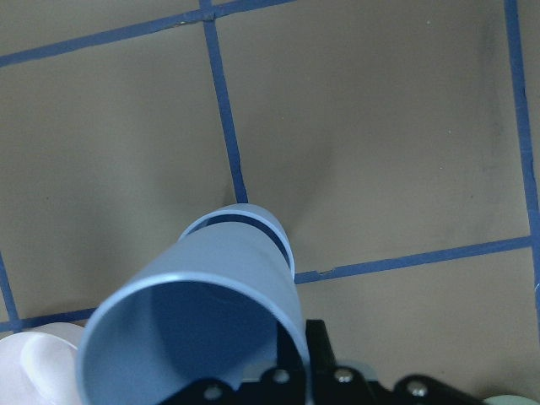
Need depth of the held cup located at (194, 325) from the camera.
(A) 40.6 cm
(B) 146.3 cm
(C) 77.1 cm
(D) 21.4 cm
D
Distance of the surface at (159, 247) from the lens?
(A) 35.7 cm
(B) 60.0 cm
A
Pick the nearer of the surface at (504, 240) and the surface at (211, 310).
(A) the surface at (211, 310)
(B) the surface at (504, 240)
A
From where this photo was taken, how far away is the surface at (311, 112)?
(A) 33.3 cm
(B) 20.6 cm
A
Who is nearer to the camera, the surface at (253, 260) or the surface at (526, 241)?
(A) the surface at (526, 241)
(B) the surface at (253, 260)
B
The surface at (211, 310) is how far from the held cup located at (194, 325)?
2.0 cm.
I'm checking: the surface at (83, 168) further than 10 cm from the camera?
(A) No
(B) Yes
B
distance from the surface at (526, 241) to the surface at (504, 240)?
1.9 cm.
